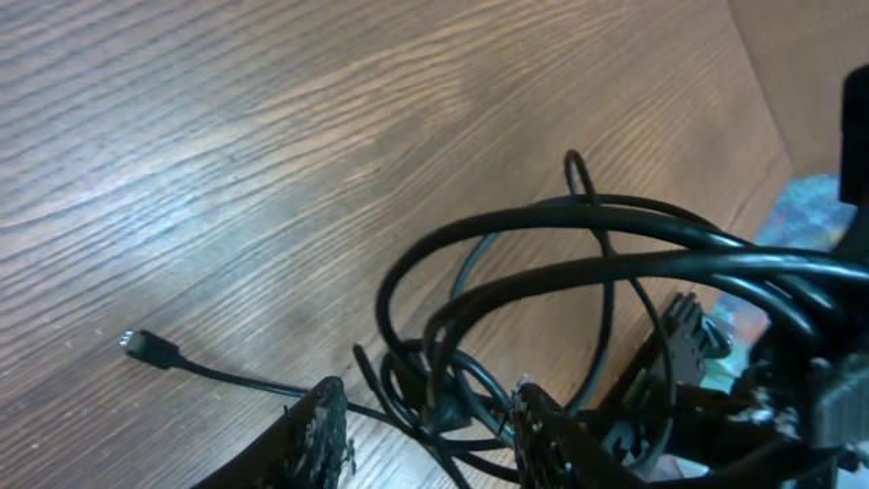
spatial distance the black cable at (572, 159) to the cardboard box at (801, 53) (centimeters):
48.4
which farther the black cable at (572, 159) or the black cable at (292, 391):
black cable at (572, 159)
